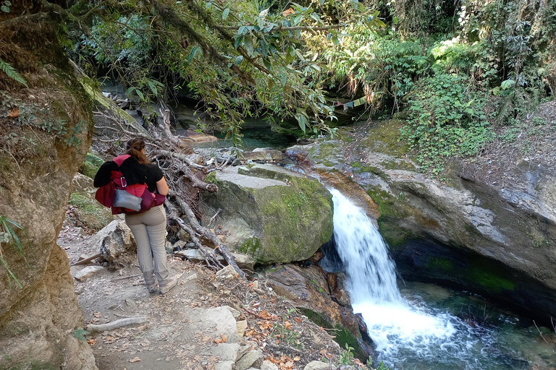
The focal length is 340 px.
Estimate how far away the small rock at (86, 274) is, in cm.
442.2
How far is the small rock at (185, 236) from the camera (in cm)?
599.2
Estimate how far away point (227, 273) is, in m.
4.87
